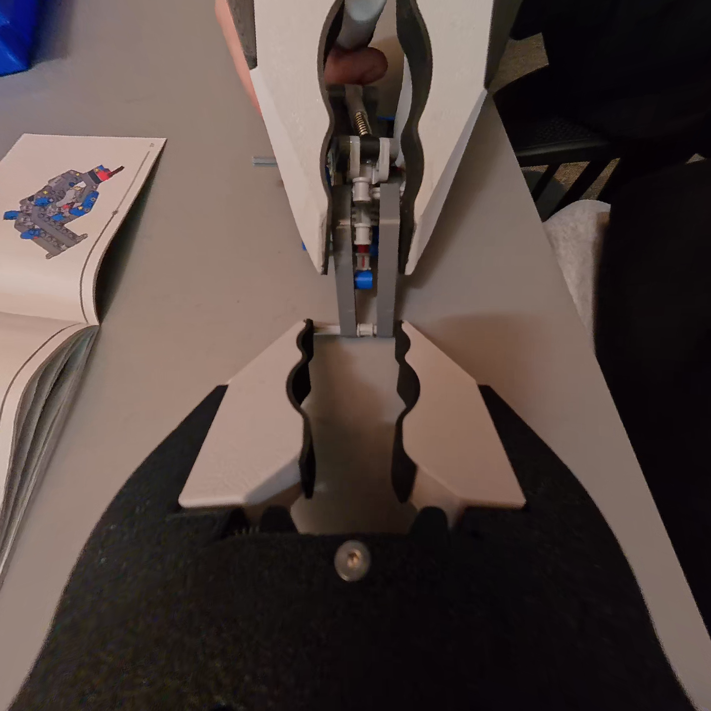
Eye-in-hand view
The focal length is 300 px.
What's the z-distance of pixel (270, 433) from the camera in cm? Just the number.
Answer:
7.8
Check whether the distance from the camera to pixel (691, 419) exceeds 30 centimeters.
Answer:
no
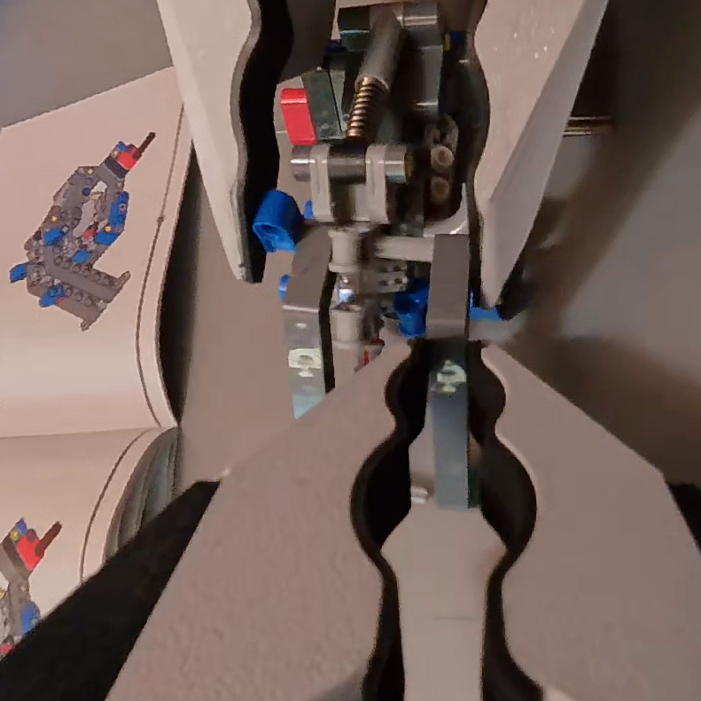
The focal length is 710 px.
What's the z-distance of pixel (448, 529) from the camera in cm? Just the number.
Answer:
17.4
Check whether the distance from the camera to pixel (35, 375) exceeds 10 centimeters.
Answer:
yes
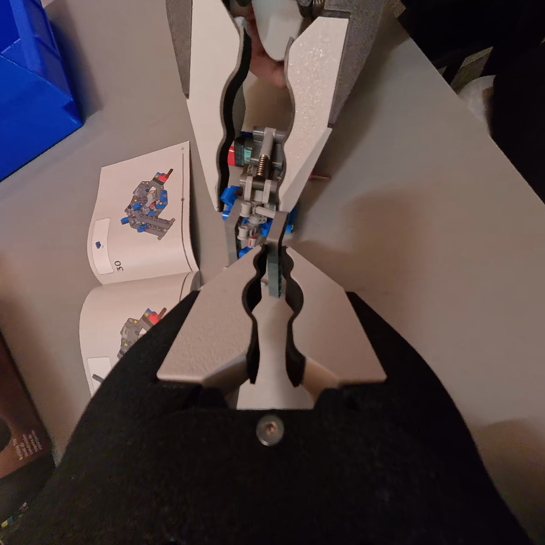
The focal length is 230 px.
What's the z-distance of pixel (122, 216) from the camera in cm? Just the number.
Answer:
22.0
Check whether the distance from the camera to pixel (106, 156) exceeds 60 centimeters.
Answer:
no
